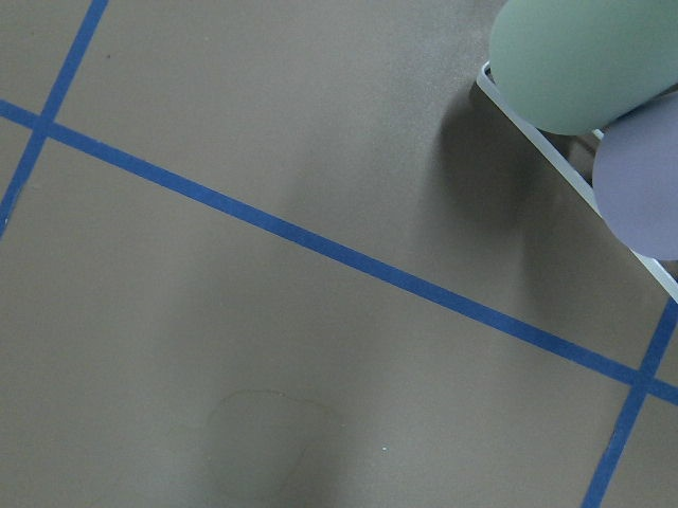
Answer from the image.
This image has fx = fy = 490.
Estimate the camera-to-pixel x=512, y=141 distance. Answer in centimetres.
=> 29.4 centimetres
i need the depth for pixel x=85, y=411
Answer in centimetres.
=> 29.9 centimetres
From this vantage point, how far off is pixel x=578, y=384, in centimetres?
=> 28.7 centimetres
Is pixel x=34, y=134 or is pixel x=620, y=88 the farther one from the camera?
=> pixel x=34, y=134
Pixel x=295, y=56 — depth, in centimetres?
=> 30.2 centimetres
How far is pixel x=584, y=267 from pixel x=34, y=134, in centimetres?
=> 34.8 centimetres
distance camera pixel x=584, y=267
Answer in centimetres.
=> 28.9 centimetres
